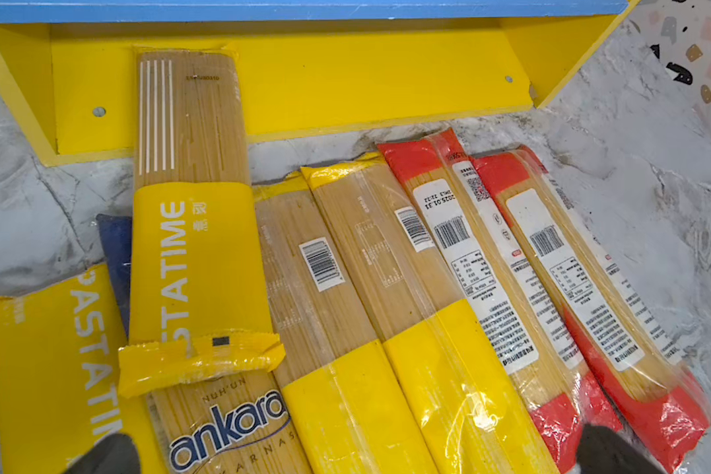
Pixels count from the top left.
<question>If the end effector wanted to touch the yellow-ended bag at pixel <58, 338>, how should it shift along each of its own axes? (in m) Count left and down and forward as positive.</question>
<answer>(0.18, 0.10, 0.15)</answer>
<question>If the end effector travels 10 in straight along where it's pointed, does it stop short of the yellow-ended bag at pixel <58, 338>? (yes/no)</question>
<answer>No</answer>
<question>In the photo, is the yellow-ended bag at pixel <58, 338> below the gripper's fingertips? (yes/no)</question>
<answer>No</answer>
